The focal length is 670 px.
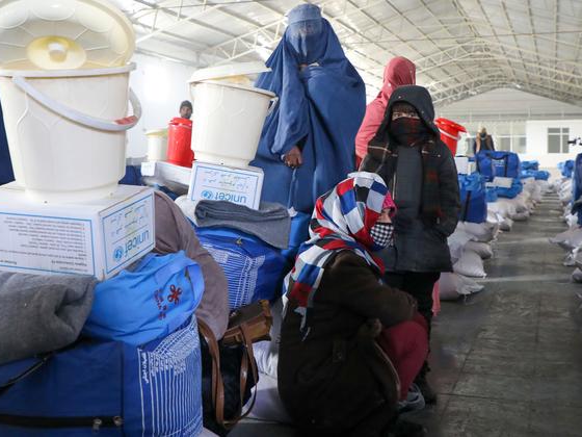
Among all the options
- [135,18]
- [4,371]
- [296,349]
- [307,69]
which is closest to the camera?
[4,371]

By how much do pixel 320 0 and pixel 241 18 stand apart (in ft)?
5.00

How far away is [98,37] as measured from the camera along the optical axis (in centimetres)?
130

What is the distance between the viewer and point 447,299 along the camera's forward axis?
181 inches

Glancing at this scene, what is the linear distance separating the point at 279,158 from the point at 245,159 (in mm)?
500

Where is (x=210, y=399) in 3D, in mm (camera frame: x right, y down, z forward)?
(-206, 461, 1699)

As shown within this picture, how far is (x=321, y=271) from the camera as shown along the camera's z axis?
82.4 inches

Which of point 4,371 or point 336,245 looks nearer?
point 4,371

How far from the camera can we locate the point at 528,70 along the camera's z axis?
23963mm

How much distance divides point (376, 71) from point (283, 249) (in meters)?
18.2

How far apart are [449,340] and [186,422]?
8.35 ft

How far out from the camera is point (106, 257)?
1.30 meters

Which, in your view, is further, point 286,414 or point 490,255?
point 490,255

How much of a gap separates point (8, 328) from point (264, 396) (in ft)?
4.61

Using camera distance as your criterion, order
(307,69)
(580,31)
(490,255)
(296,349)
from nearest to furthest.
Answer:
1. (296,349)
2. (307,69)
3. (490,255)
4. (580,31)

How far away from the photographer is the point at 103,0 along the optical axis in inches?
50.0

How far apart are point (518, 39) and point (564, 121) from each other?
10.9m

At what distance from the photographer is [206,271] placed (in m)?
1.83

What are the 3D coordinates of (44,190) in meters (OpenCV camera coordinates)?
(-0.50, -0.06, 1.32)

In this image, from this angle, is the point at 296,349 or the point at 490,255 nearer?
the point at 296,349

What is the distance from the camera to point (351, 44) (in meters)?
16.1

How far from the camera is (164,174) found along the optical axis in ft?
8.85

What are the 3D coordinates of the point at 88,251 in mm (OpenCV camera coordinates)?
(-393, 64, 1281)
